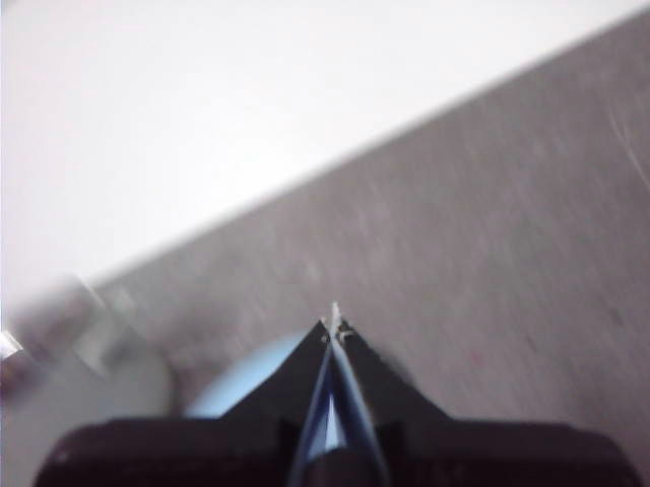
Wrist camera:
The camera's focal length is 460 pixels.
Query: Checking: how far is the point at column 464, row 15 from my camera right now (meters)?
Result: 0.685 meters
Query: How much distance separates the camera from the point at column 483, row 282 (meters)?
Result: 0.371 meters
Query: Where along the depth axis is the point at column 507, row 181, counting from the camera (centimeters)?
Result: 48.1 centimeters
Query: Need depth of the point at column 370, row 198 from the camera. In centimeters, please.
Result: 62.1 centimeters
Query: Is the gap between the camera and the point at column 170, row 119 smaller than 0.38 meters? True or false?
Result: false
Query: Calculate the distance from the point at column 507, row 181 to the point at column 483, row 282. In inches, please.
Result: 6.2 inches
